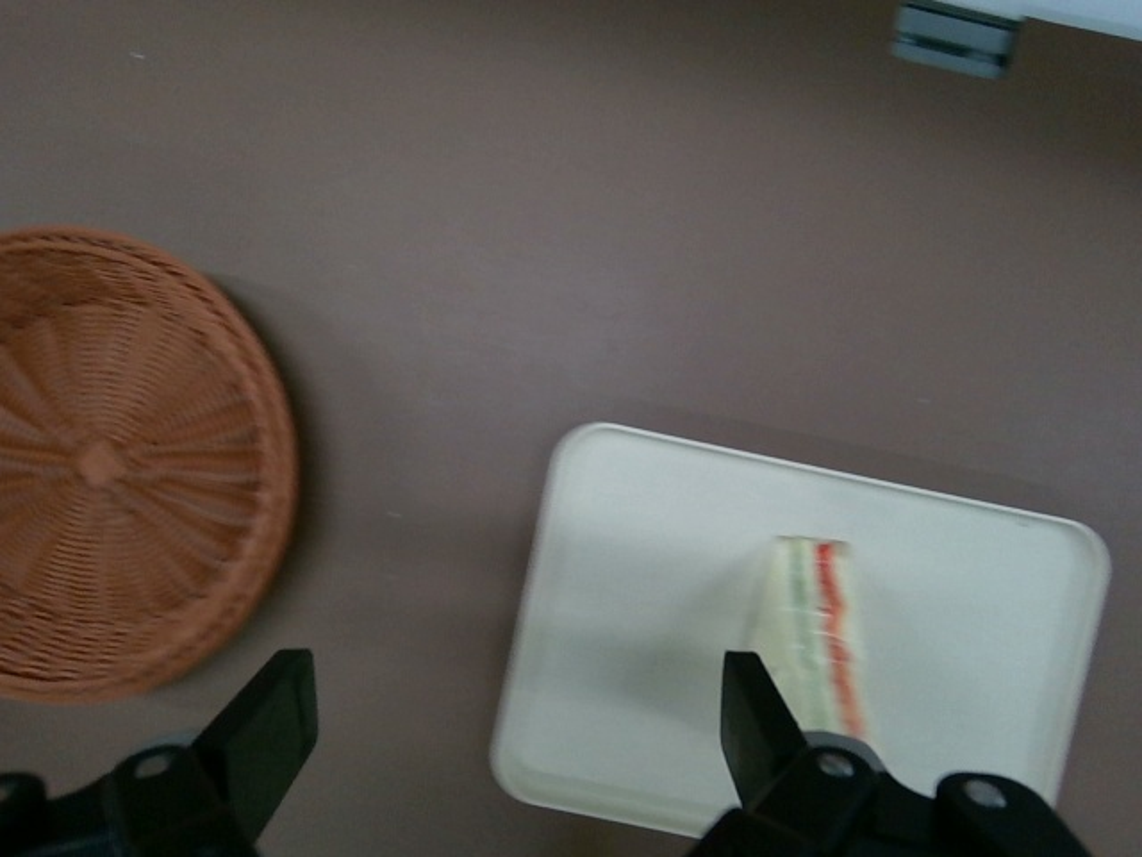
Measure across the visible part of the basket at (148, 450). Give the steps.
Actual size ≈ 26.9 cm
Edges: (148, 247), (148, 688)
Size in pixels = 688 − 247 = 441 px
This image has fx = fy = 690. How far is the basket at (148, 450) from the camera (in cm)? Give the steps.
Depth = focal length × actual size ÷ size in pixels = 690 × 26.9 ÷ 441 = 42.1 cm
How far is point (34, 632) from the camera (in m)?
0.451
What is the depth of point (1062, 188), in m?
0.459
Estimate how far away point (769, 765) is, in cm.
11.3
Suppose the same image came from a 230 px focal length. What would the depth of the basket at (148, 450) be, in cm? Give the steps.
Depth = focal length × actual size ÷ size in pixels = 230 × 26.9 ÷ 441 = 14.0 cm
